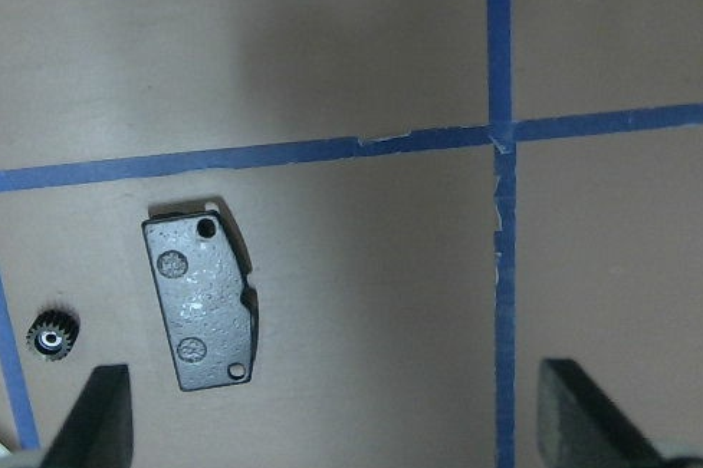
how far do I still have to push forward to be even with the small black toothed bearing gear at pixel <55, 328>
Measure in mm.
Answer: 143 millimeters
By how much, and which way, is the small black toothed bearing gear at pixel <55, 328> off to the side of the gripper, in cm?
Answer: left by 11.7 centimeters
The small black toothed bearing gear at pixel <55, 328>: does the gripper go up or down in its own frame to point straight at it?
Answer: down
